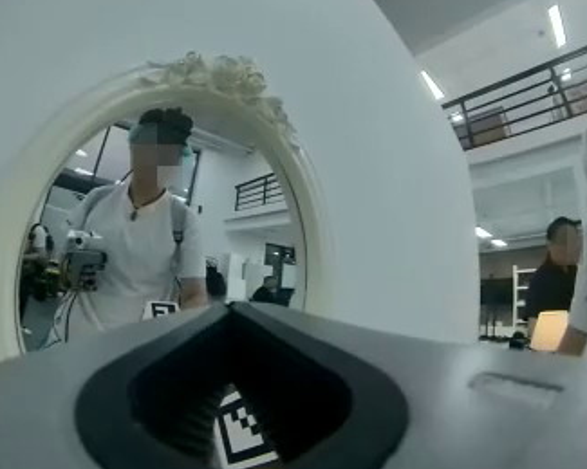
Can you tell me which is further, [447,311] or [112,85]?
[447,311]

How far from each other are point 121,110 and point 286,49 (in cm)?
42.2

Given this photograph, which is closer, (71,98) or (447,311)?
(71,98)

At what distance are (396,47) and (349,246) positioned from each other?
115.9 cm

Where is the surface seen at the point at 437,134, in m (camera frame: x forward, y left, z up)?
(1.322, -0.759, 0.475)

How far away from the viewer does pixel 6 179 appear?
191mm

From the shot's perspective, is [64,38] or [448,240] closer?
[64,38]

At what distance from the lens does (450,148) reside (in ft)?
4.822

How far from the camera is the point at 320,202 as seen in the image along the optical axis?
529 millimetres

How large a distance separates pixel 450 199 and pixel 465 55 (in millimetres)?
4250

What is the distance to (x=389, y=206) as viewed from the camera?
765 millimetres

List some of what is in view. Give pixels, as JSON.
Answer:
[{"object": "mirror", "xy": [161, 242]}]

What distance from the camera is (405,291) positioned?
79.6 centimetres

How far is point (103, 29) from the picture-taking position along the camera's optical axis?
0.846ft

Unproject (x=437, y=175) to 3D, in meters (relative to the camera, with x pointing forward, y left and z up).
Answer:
(1.180, -0.645, 0.234)

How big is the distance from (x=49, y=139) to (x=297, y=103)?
1.514 ft

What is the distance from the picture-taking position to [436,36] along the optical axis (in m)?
3.656

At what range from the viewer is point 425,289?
0.916 m
